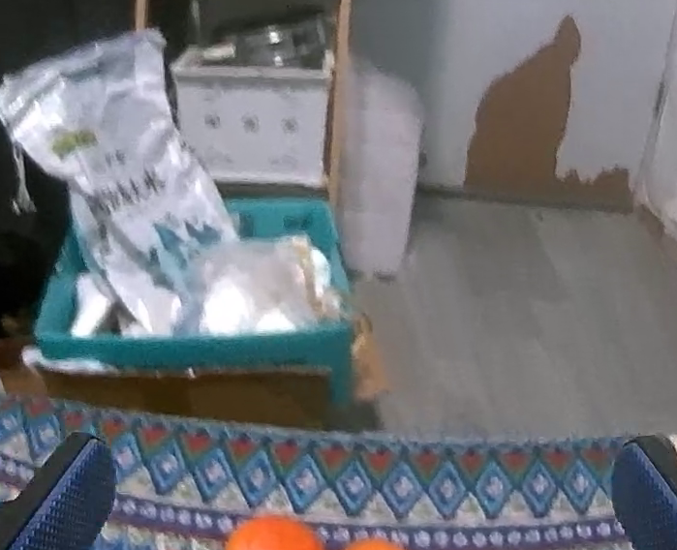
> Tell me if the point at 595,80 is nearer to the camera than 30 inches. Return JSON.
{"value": false}
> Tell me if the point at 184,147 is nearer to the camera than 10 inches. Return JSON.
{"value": false}
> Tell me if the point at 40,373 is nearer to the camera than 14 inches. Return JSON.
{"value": false}
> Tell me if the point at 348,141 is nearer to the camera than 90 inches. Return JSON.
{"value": true}
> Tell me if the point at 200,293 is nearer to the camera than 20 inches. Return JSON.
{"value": false}
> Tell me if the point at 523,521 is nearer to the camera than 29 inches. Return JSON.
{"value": true}
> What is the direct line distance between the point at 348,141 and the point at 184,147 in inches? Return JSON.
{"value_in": 19.7}
